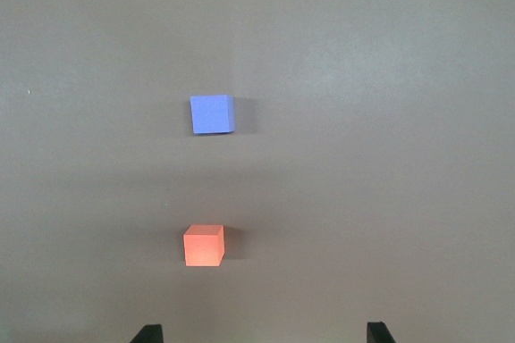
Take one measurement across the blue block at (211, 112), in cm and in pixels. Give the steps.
True size ~ 6.0 cm
Edges: (211, 96), (213, 133)
Size in pixels = sqrt((213 - 211)**2 + (133 - 96)**2) = 37 px
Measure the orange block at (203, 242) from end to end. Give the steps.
True size ~ 7.7 cm
Edges: (203, 225), (203, 265)
Size in pixels = 265 - 225 = 40 px
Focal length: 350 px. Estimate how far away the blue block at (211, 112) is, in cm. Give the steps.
Depth = focal length * true size / size in pixels = 350 * 6.0 / 37 = 56.8 cm
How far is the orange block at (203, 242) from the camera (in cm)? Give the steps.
Depth = focal length * true size / size in pixels = 350 * 7.7 / 40 = 67.4 cm
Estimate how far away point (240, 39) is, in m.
0.592
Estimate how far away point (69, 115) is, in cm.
62.8
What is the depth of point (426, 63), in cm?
59.8
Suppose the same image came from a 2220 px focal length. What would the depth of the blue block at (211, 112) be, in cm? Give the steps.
Depth = focal length * true size / size in pixels = 2220 * 6.0 / 37 = 360.0 cm
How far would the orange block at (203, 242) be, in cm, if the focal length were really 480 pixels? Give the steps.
Depth = focal length * true size / size in pixels = 480 * 7.7 / 40 = 92.4 cm
